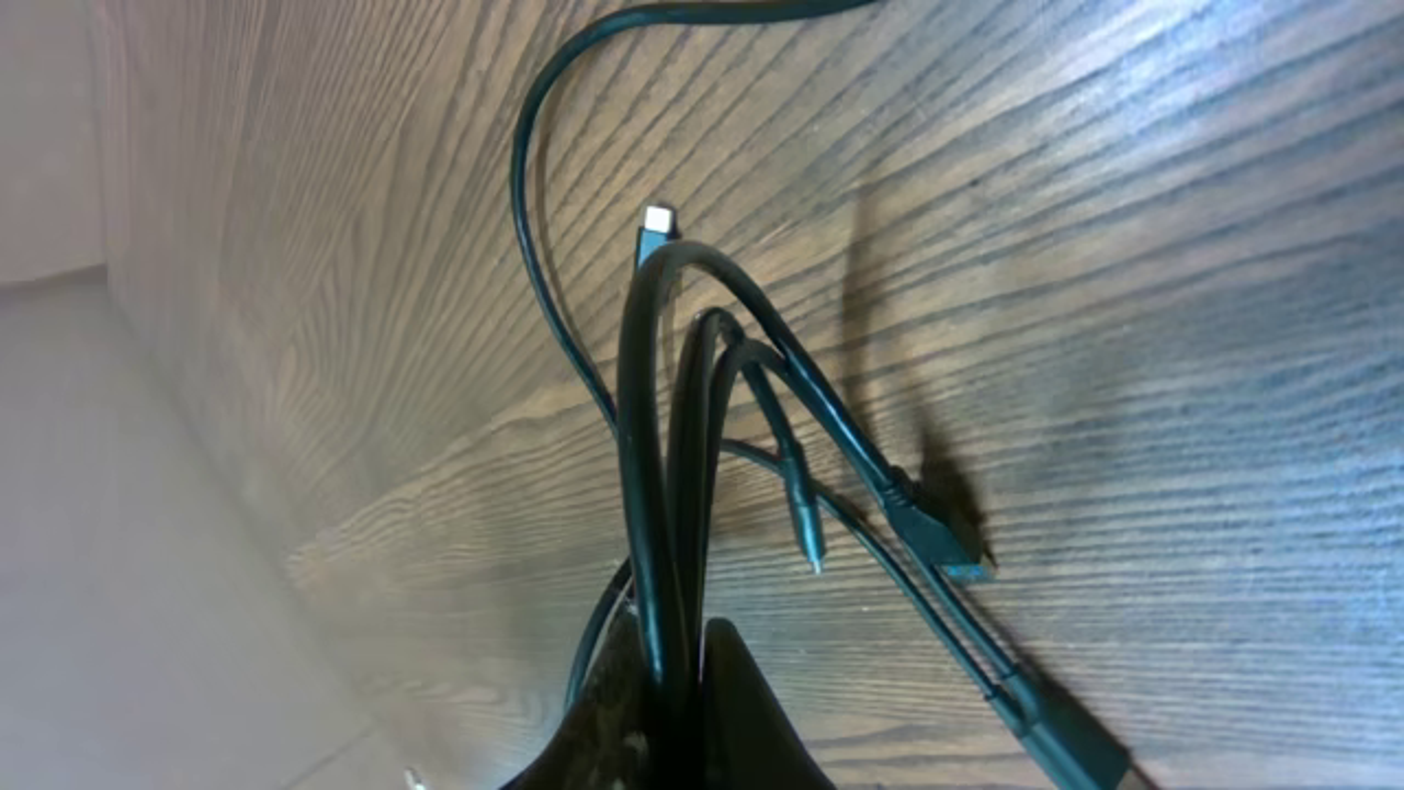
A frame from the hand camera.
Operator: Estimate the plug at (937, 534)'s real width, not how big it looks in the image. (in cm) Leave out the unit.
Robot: 1.8
